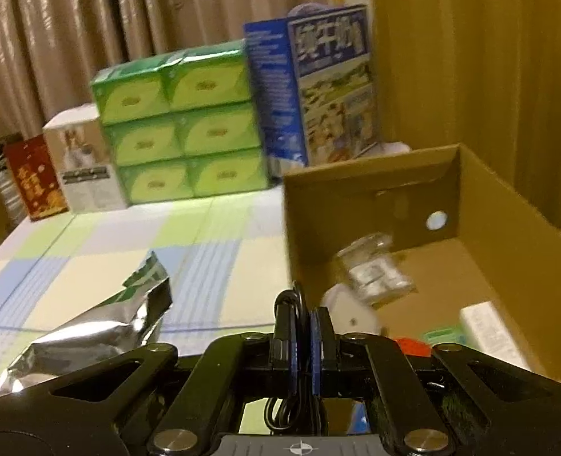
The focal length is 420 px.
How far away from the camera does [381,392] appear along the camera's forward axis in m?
0.071

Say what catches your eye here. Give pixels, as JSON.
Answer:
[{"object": "clear packet", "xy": [373, 269]}]

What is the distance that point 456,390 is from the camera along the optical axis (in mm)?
72

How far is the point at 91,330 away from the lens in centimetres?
17.7

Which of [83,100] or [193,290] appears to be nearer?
[193,290]

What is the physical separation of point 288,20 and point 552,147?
0.675m

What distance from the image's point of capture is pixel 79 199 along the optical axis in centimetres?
76.3

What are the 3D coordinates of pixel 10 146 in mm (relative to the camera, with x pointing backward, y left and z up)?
(-691, 517, 150)

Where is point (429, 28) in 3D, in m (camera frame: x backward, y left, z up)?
(-0.708, -0.278, 0.373)

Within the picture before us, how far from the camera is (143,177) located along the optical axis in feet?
2.421

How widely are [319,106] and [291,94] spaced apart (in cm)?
6.3

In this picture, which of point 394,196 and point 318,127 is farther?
point 318,127

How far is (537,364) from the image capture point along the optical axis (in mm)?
336

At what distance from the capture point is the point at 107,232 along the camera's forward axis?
70.3cm

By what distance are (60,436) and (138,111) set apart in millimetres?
682

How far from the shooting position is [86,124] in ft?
2.236

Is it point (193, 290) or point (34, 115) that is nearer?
point (193, 290)

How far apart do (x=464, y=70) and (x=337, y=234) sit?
0.490 meters
